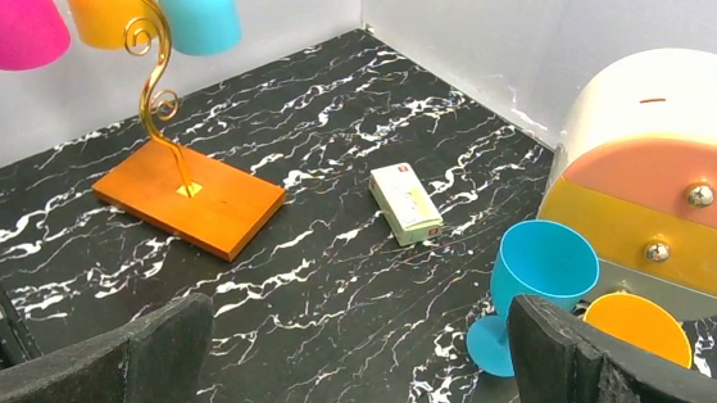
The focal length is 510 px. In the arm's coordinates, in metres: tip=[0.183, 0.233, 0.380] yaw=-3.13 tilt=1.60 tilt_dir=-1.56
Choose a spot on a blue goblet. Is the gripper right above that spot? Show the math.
Blue goblet: at (547, 261)
Where the gripper would land: below the image
Error right in the image ≈ 0.178 m
Error up in the image ≈ 0.211 m
Image right, in the arm's axes = (cos(yaw), sin(yaw)) = (cos(-3.13), sin(-3.13)) = (-1.000, -0.012)
Image up, in the arm's axes = (-sin(yaw), cos(yaw)) = (0.012, -1.000)
Move = error right · image right + error up · image up = 0.178 · (-1.000, -0.012) + 0.211 · (0.012, -1.000) = (-0.175, -0.213) m
New position = tip + move = (0.183, 0.233) + (-0.175, -0.213) = (0.008, 0.020) m
Length of the move = √((-0.175)² + (-0.213)²) = 0.276 m
Lined up (within 0.02 m)? 0.276 ≥ 0.02, so no
